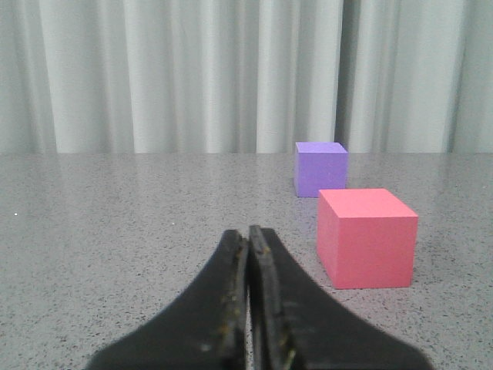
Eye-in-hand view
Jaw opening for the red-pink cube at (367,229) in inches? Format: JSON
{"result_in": 3.2}
